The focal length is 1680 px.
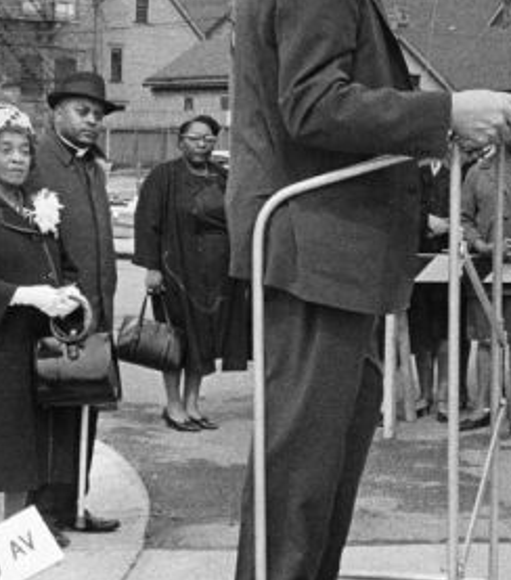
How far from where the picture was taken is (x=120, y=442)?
927cm

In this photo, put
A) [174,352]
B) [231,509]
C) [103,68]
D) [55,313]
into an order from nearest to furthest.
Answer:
[55,313] → [231,509] → [174,352] → [103,68]

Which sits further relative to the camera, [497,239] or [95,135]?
[95,135]

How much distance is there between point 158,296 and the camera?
9.88 meters

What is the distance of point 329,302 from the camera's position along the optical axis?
3.75 meters

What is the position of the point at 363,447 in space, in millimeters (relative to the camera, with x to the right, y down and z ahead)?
(268, 390, 4162)

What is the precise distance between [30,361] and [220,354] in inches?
142

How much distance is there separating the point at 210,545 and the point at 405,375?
3506mm

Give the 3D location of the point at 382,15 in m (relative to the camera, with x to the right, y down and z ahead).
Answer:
(0.29, -0.64, 3.93)

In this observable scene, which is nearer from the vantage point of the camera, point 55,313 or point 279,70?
point 279,70

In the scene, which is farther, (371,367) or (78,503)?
(78,503)

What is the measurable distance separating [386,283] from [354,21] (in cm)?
59

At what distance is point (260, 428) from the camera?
3.54m

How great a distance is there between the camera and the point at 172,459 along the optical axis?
28.9 feet

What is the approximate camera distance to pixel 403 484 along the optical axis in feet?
26.7

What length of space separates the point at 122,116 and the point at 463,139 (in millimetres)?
71521

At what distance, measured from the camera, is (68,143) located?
23.7ft

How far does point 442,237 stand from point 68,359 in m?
3.69

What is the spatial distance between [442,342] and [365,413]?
6.34 meters

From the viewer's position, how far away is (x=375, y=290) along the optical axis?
150 inches

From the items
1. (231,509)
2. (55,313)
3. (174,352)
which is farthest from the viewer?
(174,352)

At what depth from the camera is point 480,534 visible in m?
7.14

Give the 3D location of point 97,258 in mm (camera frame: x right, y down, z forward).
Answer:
(-674, -133, 7166)
